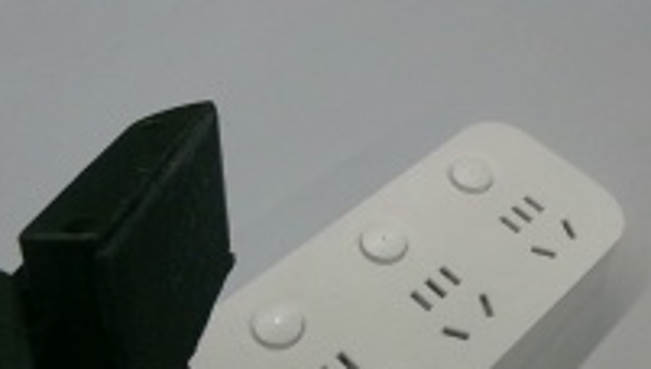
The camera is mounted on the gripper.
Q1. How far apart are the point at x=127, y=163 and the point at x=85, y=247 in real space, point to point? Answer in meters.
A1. The distance from the point at x=127, y=163 to the point at x=85, y=247 is 0.019 metres.

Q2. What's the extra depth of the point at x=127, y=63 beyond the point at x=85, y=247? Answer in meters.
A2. How much farther the point at x=127, y=63 is than the point at x=85, y=247 from the camera: 0.248 metres.

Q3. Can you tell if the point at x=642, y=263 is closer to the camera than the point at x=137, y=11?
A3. Yep

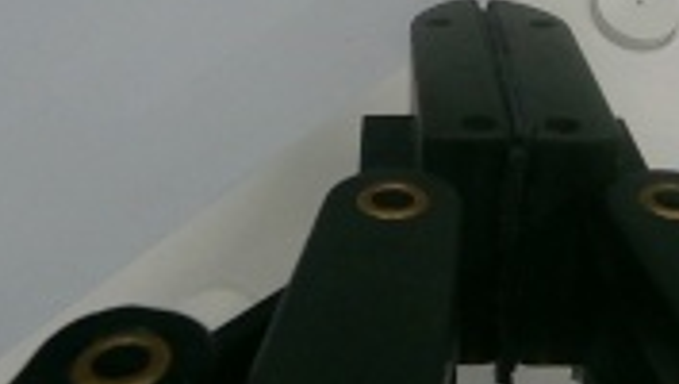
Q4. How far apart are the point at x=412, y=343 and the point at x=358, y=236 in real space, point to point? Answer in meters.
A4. The distance from the point at x=412, y=343 to the point at x=358, y=236 is 0.014 metres.

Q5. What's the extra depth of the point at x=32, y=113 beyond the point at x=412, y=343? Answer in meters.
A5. How much farther the point at x=32, y=113 is than the point at x=412, y=343 from the camera: 0.103 metres.

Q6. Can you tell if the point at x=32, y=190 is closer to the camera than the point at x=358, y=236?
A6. Nope

